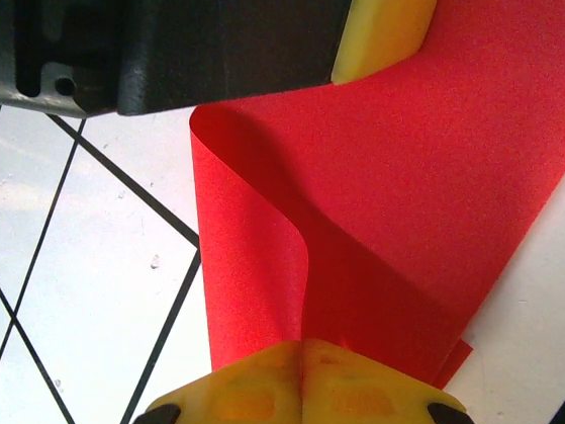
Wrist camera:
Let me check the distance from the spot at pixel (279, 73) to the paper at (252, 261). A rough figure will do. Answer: 6 cm
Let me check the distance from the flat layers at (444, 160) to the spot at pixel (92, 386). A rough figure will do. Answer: 16 cm
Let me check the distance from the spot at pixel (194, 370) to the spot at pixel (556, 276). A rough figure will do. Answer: 10 cm
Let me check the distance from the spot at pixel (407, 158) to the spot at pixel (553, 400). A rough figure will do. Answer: 6 cm
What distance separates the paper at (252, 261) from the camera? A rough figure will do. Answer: 11 cm
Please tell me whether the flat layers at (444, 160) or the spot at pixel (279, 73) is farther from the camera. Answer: The flat layers at (444, 160)
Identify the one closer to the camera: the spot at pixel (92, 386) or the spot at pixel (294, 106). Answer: The spot at pixel (294, 106)
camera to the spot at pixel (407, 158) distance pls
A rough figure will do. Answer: 9 cm
